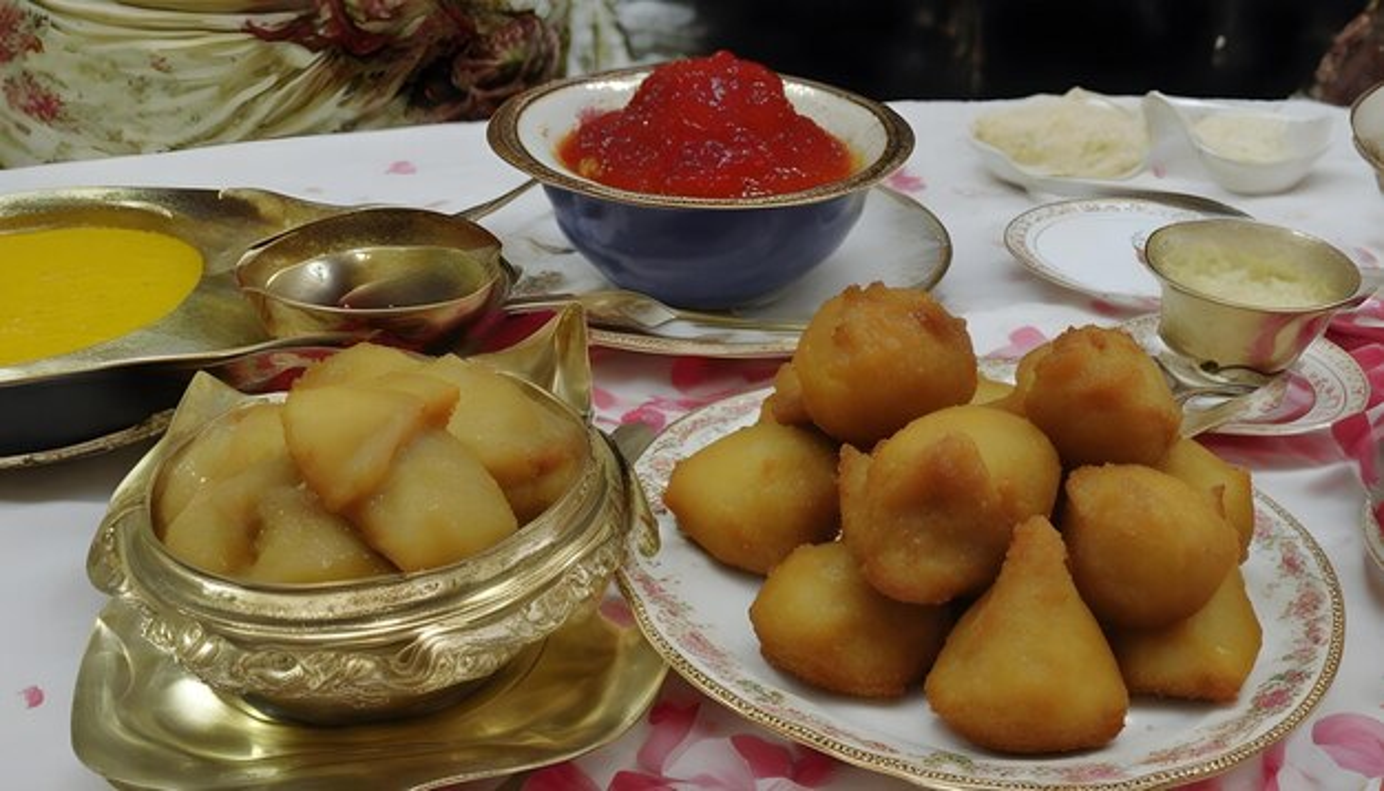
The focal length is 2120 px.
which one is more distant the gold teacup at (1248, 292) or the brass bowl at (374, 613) the gold teacup
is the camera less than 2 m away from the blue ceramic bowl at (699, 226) yes
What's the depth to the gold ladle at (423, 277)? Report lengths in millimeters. 836 mm
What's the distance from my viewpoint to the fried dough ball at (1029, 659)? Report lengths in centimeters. 60.7 cm
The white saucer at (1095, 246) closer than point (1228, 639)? no
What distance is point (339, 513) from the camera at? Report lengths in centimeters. 60.5 cm
